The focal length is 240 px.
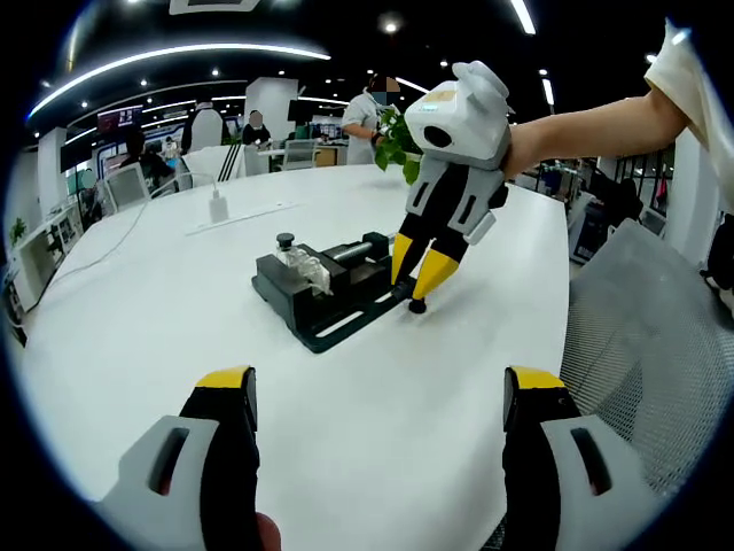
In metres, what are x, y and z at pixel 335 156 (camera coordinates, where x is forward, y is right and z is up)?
(4.881, -0.887, 2.409)

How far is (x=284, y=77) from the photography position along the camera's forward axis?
4111 millimetres

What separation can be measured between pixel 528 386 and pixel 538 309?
22.7cm

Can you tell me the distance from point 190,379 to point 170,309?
11.2cm

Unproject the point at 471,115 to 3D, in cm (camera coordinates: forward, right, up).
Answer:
(13.6, 6.7, 10.6)

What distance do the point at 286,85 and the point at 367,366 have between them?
6.272 metres

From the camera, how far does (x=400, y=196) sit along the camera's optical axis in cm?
68.9

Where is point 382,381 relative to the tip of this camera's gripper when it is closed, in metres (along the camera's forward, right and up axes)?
(0.052, 0.001, -0.027)

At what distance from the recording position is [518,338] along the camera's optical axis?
0.212m

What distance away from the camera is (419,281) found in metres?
0.202

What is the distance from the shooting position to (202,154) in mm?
813

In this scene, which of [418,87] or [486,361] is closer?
[486,361]

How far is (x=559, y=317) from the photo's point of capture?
242 millimetres

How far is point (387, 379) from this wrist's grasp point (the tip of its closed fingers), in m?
0.060

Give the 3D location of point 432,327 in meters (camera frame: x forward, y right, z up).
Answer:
(0.223, 0.054, -0.058)

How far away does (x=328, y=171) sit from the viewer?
1074 millimetres

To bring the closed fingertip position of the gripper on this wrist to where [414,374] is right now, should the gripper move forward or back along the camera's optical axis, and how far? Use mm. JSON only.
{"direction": "forward", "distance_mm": 60}

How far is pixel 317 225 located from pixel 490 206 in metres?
0.331

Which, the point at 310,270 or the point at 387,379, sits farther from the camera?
the point at 310,270

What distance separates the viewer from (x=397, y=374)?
0.570 ft

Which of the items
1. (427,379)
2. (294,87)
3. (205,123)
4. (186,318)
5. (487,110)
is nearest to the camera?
(487,110)

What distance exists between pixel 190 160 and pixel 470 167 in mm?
1144

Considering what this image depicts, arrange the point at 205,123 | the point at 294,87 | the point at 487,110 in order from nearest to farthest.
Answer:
the point at 487,110 < the point at 205,123 < the point at 294,87

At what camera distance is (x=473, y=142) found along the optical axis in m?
0.149

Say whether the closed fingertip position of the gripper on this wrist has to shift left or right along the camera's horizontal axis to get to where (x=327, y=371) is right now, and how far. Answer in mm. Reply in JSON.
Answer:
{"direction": "left", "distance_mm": 41}

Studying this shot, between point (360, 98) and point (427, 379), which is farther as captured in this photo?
point (360, 98)

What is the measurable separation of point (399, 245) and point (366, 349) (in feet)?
0.321
